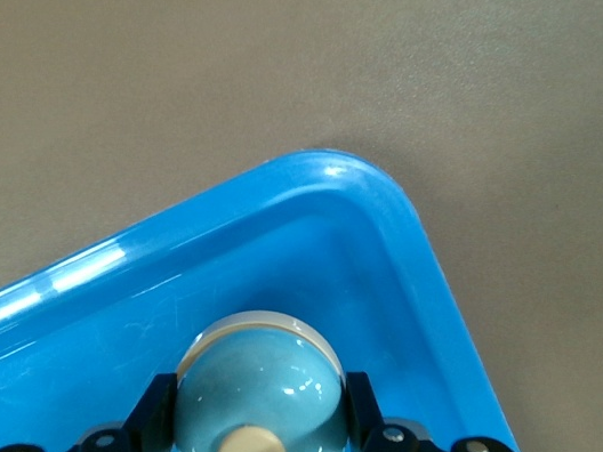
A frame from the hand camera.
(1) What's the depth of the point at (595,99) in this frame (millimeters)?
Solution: Looks like 178 millimeters.
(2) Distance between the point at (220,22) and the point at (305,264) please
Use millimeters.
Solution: That's roughly 102 millimeters.
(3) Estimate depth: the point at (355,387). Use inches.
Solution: Its depth is about 5.6 inches.
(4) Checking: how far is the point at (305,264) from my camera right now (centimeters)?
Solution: Approximately 17.9 centimeters.
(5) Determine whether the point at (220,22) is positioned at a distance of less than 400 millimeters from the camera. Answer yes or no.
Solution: Yes
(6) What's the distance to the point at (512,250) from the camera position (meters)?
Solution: About 0.183 meters from the camera.
